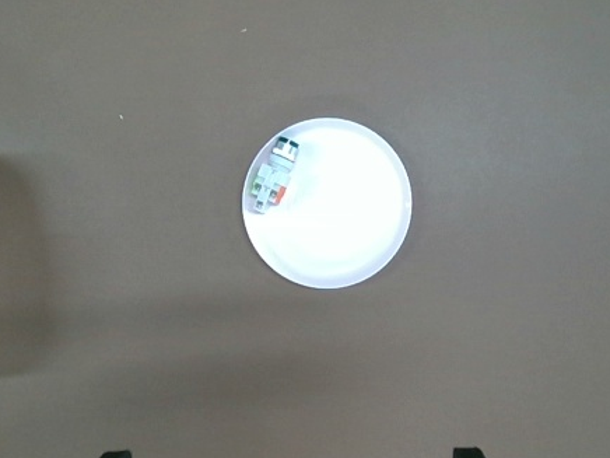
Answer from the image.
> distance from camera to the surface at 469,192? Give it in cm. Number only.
59.4
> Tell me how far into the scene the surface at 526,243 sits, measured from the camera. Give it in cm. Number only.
59.0
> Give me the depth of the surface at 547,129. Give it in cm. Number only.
58.6
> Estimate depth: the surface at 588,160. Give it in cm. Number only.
58.3
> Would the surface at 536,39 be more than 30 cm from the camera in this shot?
yes
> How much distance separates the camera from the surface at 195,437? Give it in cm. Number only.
62.4
